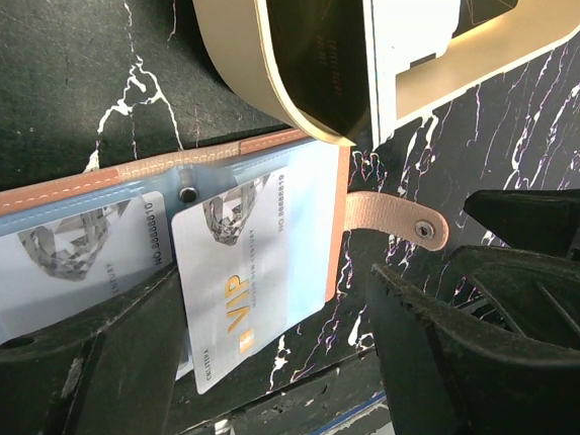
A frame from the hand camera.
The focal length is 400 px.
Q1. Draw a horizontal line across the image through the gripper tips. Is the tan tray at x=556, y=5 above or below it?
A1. Above.

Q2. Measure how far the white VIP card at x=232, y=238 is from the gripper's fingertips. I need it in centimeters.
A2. 2.2 centimeters.

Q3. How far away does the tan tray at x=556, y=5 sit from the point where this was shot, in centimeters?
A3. 18.1 centimeters.

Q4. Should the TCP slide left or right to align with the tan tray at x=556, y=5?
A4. Right.

